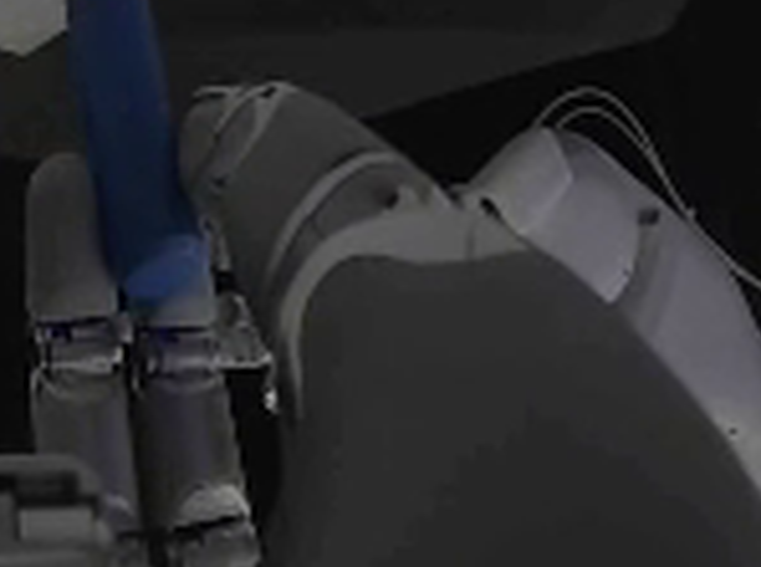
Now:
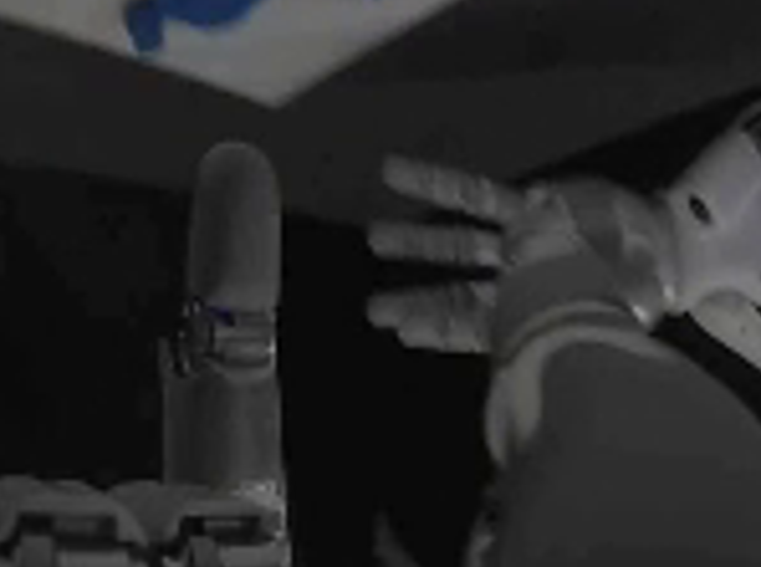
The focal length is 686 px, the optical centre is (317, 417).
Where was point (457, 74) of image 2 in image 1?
[234, 24]
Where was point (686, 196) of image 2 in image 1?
[480, 197]
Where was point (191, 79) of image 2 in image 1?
out of view
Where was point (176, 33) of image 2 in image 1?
out of view
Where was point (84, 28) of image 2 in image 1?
out of view
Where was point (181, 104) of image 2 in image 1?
out of view
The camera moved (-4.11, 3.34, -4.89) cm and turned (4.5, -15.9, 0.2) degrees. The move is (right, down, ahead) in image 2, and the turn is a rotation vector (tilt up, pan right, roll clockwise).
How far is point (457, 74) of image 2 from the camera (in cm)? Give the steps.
Match in image 1: (234, 24)
Lens distortion: too large to triangulate
Depth ≈ 49.7 cm
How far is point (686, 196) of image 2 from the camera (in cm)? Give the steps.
Match in image 1: (480, 197)
Lens distortion: too large to triangulate
Depth ≈ 38.5 cm
